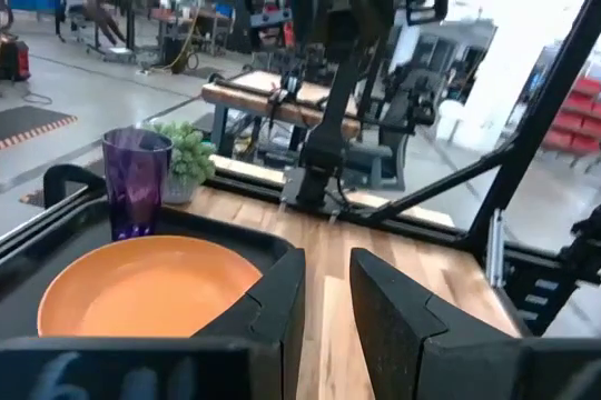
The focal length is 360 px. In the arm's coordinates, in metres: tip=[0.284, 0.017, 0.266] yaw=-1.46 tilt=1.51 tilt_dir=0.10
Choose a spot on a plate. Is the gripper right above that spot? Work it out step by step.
Plate: pixel (141, 291)
Going straight down, the gripper lands: below the picture
Error right in the picture: about -0.158 m
Error up in the picture: about 0.278 m
Picture right, in the arm's axes = (cos(yaw), sin(yaw)) = (cos(-1.46), sin(-1.46)) = (0.111, -0.994)
Picture up, in the arm's axes = (-sin(yaw), cos(yaw)) = (0.994, 0.111)
Move = error right * picture right + error up * picture up = -0.158 * (0.111, -0.994) + 0.278 * (0.994, 0.111) = (0.259, 0.188) m
Target = tip + move = (0.284, 0.017) + (0.259, 0.188) = (0.543, 0.205) m
Distance to move = sqrt(0.259^2 + 0.188^2) = 0.320 m
Lined up (within 0.02 m)? 0.320 >= 0.02, so no
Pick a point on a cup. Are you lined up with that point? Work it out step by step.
Cup: pixel (135, 183)
Going straight down, the gripper lands: below the picture
Error right in the picture: about -0.202 m
Error up in the picture: about 0.356 m
Picture right, in the arm's axes = (cos(yaw), sin(yaw)) = (cos(-1.46), sin(-1.46)) = (0.111, -0.994)
Picture up, in the arm's axes = (-sin(yaw), cos(yaw)) = (0.994, 0.111)
Move = error right * picture right + error up * picture up = -0.202 * (0.111, -0.994) + 0.356 * (0.994, 0.111) = (0.331, 0.240) m
Target = tip + move = (0.284, 0.017) + (0.331, 0.240) = (0.615, 0.257) m
Distance to move = sqrt(0.331^2 + 0.240^2) = 0.409 m
Lined up (within 0.02 m)? 0.409 >= 0.02, so no
